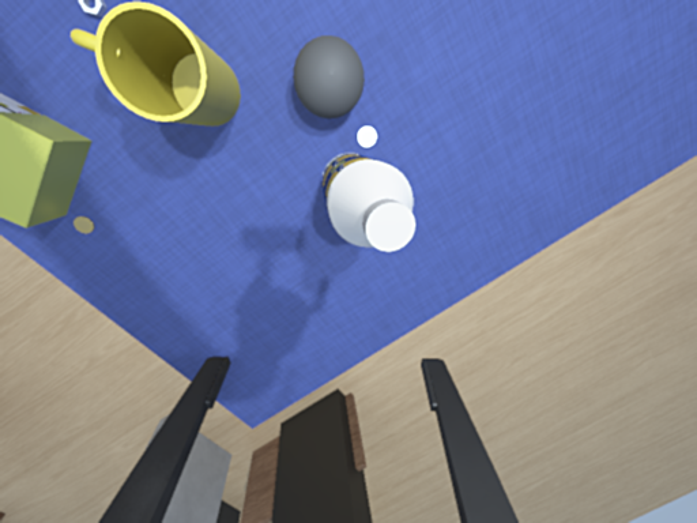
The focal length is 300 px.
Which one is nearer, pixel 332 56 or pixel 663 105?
pixel 332 56

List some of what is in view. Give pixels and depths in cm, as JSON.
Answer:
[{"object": "ball", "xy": [328, 76], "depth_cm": 24.9}, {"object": "coin", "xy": [366, 136], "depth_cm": 33.1}, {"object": "block", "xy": [38, 168], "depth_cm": 26.0}, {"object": "bottle", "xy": [361, 192], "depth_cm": 20.0}, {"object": "nut", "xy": [94, 11], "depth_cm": 25.8}, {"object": "mug", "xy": [162, 67], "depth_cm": 26.3}]

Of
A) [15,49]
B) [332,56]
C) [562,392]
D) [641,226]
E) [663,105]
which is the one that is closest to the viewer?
[332,56]

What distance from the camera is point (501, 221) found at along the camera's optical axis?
395mm

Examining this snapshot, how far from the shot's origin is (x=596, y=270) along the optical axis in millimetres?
1608

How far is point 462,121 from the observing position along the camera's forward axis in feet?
1.115

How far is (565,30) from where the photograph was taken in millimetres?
317

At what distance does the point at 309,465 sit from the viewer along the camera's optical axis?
4.619 ft

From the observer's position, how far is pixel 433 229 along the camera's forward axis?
15.24 inches

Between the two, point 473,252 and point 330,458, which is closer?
point 473,252

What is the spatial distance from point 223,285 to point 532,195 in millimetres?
418

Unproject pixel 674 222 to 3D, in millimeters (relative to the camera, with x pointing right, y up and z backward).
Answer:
(1711, 204, -1552)

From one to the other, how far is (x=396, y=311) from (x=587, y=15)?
398mm

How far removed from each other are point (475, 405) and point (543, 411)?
53.6 centimetres

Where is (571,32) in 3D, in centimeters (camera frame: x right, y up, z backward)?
(24.0, 24.7, -31.8)

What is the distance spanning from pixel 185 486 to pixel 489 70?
198.0 centimetres

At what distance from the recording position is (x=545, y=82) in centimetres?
33.5

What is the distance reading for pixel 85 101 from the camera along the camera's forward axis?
0.946ft
